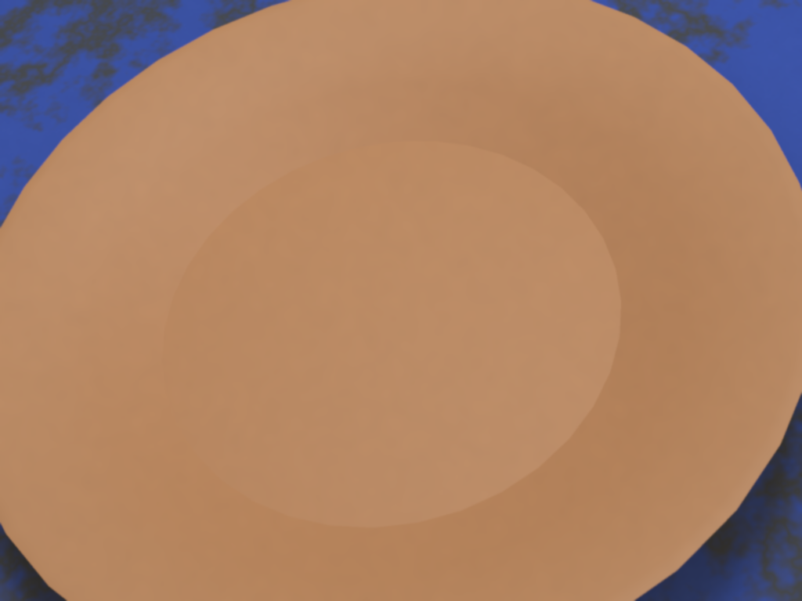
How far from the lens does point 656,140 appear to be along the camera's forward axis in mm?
301

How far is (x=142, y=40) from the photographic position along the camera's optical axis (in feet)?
1.21

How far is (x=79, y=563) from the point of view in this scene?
257 mm

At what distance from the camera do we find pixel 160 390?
29.5cm

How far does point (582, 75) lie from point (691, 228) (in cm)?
5.1

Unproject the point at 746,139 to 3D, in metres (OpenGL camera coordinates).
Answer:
(0.074, 0.035, -0.289)

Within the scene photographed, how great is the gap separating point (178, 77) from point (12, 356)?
8.4 cm

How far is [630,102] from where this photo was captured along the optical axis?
0.31 metres

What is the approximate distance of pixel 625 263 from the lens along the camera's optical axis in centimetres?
29.3

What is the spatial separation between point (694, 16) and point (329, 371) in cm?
13.5

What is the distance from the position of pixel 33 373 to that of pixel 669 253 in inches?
5.49

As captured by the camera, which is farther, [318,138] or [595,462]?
[318,138]

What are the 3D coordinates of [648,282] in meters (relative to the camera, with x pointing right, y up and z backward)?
(0.053, 0.004, -0.287)

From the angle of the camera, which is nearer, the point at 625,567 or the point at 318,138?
the point at 625,567

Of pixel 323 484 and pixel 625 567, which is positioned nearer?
pixel 625 567

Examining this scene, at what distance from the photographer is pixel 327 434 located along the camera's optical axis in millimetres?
282

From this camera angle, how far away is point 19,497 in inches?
10.52
